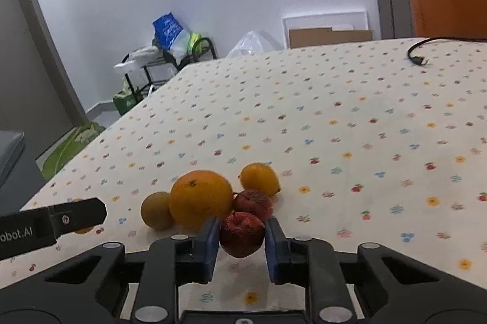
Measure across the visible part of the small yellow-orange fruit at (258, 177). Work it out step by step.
Physical span ≈ 2.8 cm
Opposite edges: (241, 172), (280, 185)
Apparent span = sqrt((280 - 241)^2 + (185 - 172)^2) = 41 px
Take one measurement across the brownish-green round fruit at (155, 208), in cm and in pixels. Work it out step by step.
Physical span ≈ 2.6 cm
Opposite edges: (152, 193), (160, 230)
Apparent span = sqrt((160 - 152)^2 + (230 - 193)^2) = 38 px
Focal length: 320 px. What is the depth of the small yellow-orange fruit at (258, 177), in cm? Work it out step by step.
Distance from the camera = focal length * physical span / apparent span = 320 * 2.8 / 41 = 21.9 cm
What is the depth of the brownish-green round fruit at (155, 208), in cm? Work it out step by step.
Distance from the camera = focal length * physical span / apparent span = 320 * 2.6 / 38 = 21.9 cm
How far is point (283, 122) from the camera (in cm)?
29.4
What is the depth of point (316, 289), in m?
0.068
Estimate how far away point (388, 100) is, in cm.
27.7
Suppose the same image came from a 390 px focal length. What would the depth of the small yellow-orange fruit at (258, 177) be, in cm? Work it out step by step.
Distance from the camera = focal length * physical span / apparent span = 390 * 2.8 / 41 = 26.6 cm
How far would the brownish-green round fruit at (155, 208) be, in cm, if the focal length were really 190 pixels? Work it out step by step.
Distance from the camera = focal length * physical span / apparent span = 190 * 2.6 / 38 = 13.0 cm
